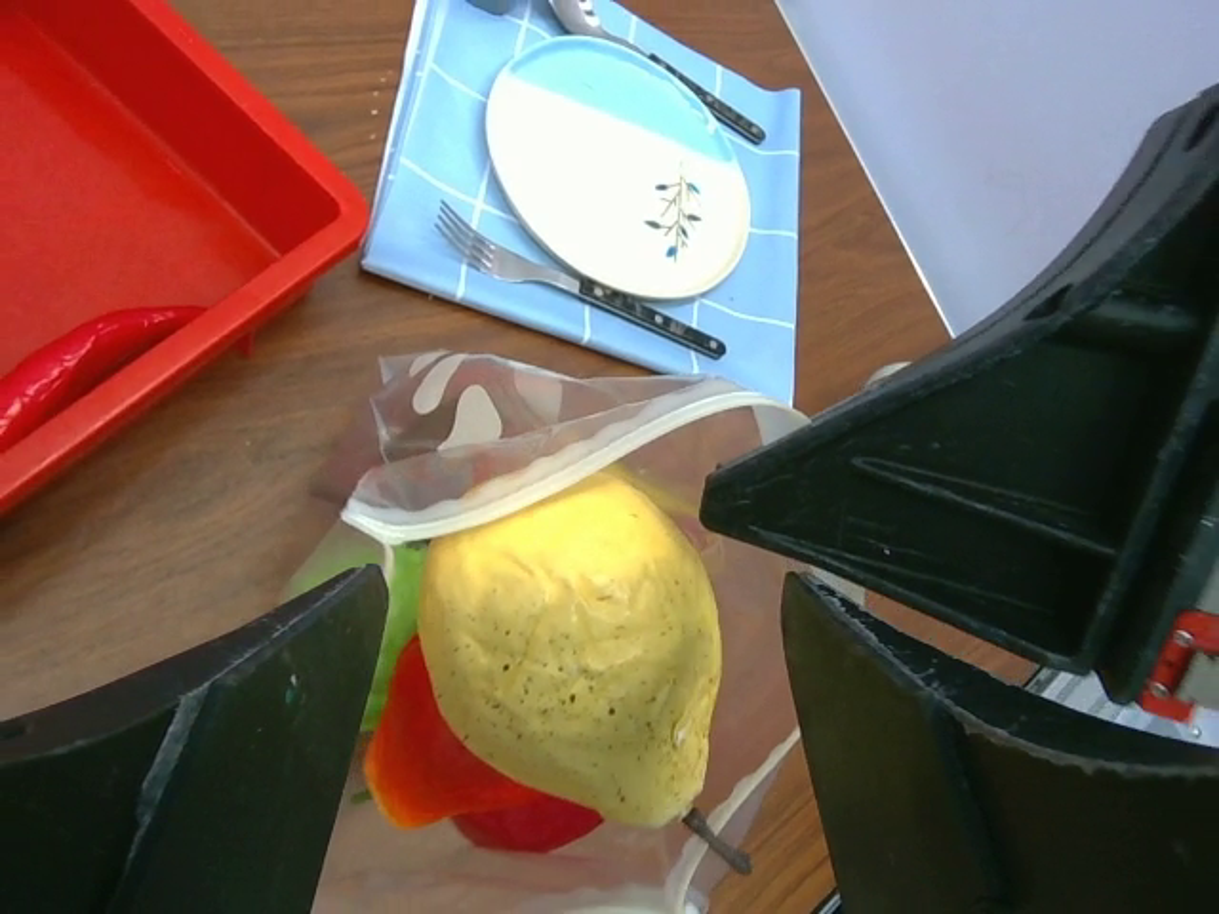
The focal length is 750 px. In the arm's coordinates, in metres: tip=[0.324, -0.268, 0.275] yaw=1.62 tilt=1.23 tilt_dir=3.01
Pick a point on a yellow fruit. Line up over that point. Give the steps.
Yellow fruit: pixel (568, 619)
Where the gripper would land: (564, 592)
Gap right in the picture ≈ 0.002 m
Gap up in the picture ≈ -0.006 m
Picture right, in the arm's axes = (cos(yaw), sin(yaw)) = (cos(1.62), sin(1.62)) = (-0.049, 0.999)
Picture up, in the arm's axes = (-sin(yaw), cos(yaw)) = (-0.999, -0.049)
Move = gap right × picture right + gap up × picture up = 0.002 × (-0.049, 0.999) + (-0.006) × (-0.999, -0.049) = (0.006, 0.002) m
New position = tip + move = (0.324, -0.268) + (0.006, 0.002) = (0.330, -0.266) m
Distance to move = √(0.006² + 0.002²) = 0.006 m
Lined up before moving (within 0.02 m)? 0.006 < 0.02, so yes
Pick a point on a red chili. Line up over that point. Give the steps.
Red chili: pixel (73, 362)
Where the gripper would land: (564, 592)
Gap right in the picture ≈ -0.141 m
Gap up in the picture ≈ 0.122 m
Picture right, in the arm's axes = (cos(yaw), sin(yaw)) = (cos(1.62), sin(1.62)) = (-0.049, 0.999)
Picture up, in the arm's axes = (-sin(yaw), cos(yaw)) = (-0.999, -0.049)
Move = gap right × picture right + gap up × picture up = -0.141 × (-0.049, 0.999) + 0.122 × (-0.999, -0.049) = (-0.115, -0.147) m
New position = tip + move = (0.324, -0.268) + (-0.115, -0.147) = (0.209, -0.415) m
Distance to move = √((-0.115)² + (-0.147)²) = 0.187 m
Lined up before moving (within 0.02 m)? 0.187 ≥ 0.02, so no
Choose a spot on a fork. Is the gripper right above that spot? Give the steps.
Fork: pixel (480, 252)
Where the gripper would land: (564, 592)
Gap right in the picture ≈ 0.039 m (measured in the arm's xy plane; from this camera angle, the point appears left of the landing spot)
Gap up in the picture ≈ 0.252 m
Picture right, in the arm's axes = (cos(yaw), sin(yaw)) = (cos(1.62), sin(1.62)) = (-0.049, 0.999)
Picture up, in the arm's axes = (-sin(yaw), cos(yaw)) = (-0.999, -0.049)
Move = gap right × picture right + gap up × picture up = 0.039 × (-0.049, 0.999) + 0.252 × (-0.999, -0.049) = (-0.254, 0.027) m
New position = tip + move = (0.324, -0.268) + (-0.254, 0.027) = (0.070, -0.241) m
Distance to move = √((-0.254)² + 0.027²) = 0.255 m
Lined up (within 0.02 m)? 0.255 ≥ 0.02, so no
